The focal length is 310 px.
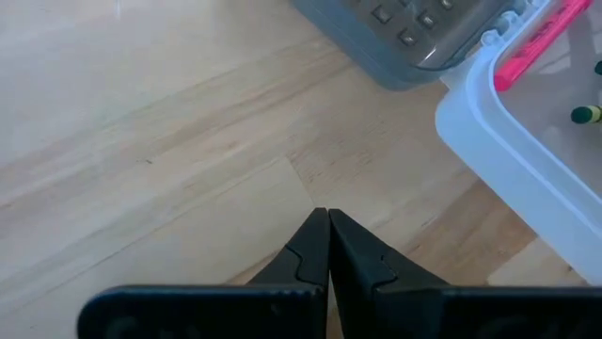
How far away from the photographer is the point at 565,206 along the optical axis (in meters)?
0.12

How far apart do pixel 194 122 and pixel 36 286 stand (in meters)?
0.08

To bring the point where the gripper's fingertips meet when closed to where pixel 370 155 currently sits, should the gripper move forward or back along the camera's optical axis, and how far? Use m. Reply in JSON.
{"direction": "forward", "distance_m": 0.022}

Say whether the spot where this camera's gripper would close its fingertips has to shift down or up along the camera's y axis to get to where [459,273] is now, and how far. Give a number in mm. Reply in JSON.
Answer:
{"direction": "down", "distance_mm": 23}

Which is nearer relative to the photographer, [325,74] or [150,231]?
[150,231]

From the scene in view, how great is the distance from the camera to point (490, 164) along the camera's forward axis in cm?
12.7

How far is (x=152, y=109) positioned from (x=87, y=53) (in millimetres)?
35

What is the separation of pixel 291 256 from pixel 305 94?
0.273 feet

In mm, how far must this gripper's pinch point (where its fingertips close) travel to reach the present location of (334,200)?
17

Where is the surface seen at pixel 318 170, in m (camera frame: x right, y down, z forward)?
(0.006, 0.000, 0.126)

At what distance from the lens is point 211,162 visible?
0.12 m

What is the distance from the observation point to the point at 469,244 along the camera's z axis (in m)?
0.13

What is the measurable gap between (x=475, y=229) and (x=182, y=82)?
0.458 ft

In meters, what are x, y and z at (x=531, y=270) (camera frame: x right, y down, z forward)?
(0.100, 0.043, 0.132)

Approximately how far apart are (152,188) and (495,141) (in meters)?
0.13

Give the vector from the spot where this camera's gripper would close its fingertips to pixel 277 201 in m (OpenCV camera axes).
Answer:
(-0.020, -0.008, 0.011)

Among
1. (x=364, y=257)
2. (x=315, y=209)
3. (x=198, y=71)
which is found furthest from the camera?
(x=198, y=71)

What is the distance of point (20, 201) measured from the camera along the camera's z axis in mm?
104

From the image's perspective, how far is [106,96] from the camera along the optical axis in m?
0.12

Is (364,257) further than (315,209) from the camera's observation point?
No

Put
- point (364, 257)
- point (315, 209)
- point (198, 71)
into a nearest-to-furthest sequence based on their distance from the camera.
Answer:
point (364, 257)
point (315, 209)
point (198, 71)

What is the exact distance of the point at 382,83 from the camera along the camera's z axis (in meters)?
0.14

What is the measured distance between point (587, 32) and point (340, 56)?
0.14 meters

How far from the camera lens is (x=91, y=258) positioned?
0.342ft

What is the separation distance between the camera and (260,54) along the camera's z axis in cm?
13.4

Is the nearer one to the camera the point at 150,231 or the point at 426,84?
the point at 150,231

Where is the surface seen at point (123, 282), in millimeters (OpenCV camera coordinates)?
(-62, 38, 104)
